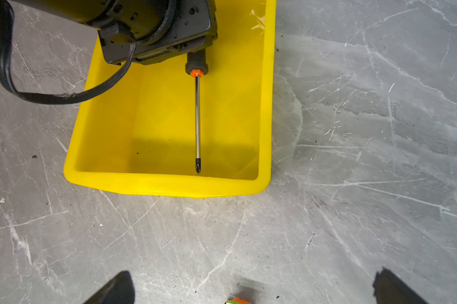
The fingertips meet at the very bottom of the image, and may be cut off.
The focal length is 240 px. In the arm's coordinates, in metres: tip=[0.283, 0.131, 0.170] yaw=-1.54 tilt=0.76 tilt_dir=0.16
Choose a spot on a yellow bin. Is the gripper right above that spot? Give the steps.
Yellow bin: at (132, 149)
Going straight down, the gripper lands at: (276, 249)
Offset right in the image ≈ -0.165 m
Offset up in the image ≈ 0.100 m
Image right, in the arm's axes = (cos(yaw), sin(yaw)) = (cos(-1.54), sin(-1.54)) = (0.031, -1.000)
Image up, in the arm's axes = (-sin(yaw), cos(yaw)) = (1.000, 0.031)
Move = offset right × image right + offset up × image up = -0.165 × (0.031, -1.000) + 0.100 × (1.000, 0.031) = (0.095, 0.168) m
New position = tip + move = (0.283, 0.131) + (0.095, 0.168) = (0.378, 0.299) m
Length of the move = √(0.095² + 0.168²) = 0.193 m
Lined up (within 0.02 m)? 0.193 ≥ 0.02, so no
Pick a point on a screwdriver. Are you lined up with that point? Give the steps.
Screwdriver: at (195, 66)
Going straight down, the gripper lands at: (276, 249)
Offset right in the image ≈ -0.077 m
Offset up in the image ≈ 0.167 m
Image right, in the arm's axes = (cos(yaw), sin(yaw)) = (cos(-1.54), sin(-1.54)) = (0.031, -1.000)
Image up, in the arm's axes = (-sin(yaw), cos(yaw)) = (1.000, 0.031)
Move = offset right × image right + offset up × image up = -0.077 × (0.031, -1.000) + 0.167 × (1.000, 0.031) = (0.165, 0.082) m
New position = tip + move = (0.283, 0.131) + (0.165, 0.082) = (0.448, 0.213) m
Length of the move = √(0.165² + 0.082²) = 0.184 m
Lined up (within 0.02 m)? 0.184 ≥ 0.02, so no
